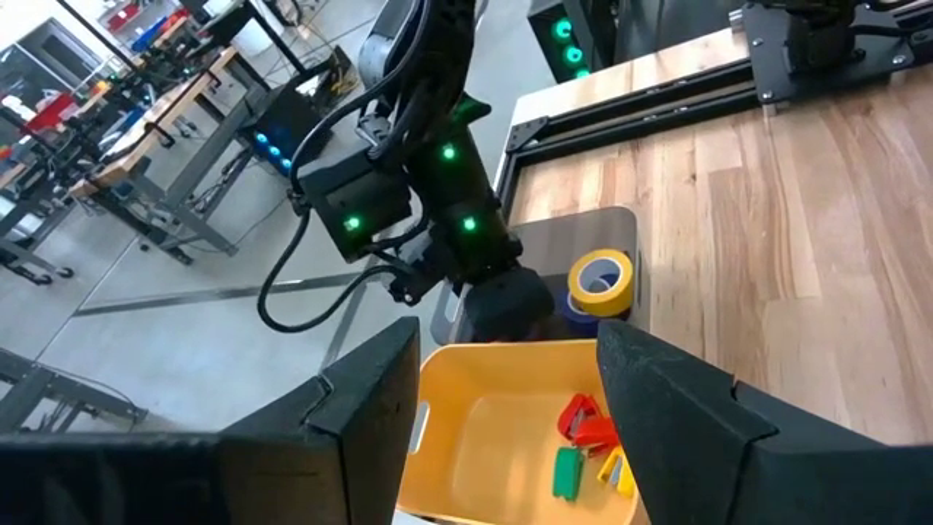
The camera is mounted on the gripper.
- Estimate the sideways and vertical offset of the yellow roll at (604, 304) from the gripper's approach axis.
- right 4.3 inches, down 4.7 inches
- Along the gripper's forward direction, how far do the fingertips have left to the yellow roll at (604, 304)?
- 11.4 inches
